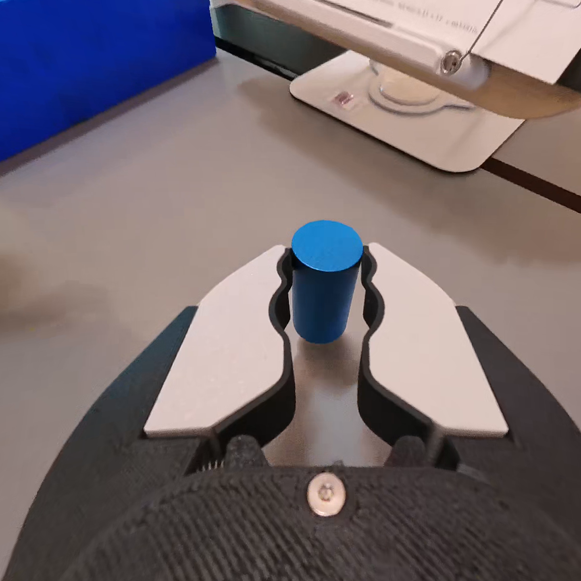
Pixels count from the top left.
Between the surface at (132, 87) and the surface at (56, 72), the one that lies farther from the camera is the surface at (132, 87).
The real-world distance between the surface at (56, 72) and the surface at (132, 87) is approximately 71mm.
The camera sees the surface at (497, 125) at a depth of 280mm.
The depth at the surface at (335, 165) is 278mm.
From where the picture was taken, the surface at (136, 317) is about 221mm away.
By my estimate, the surface at (573, 427) is 59mm from the camera.
The Euclidean distance from the surface at (497, 125) to the surface at (335, 165) measures 167mm.
By my estimate, the surface at (2, 218) is 279mm from the camera.
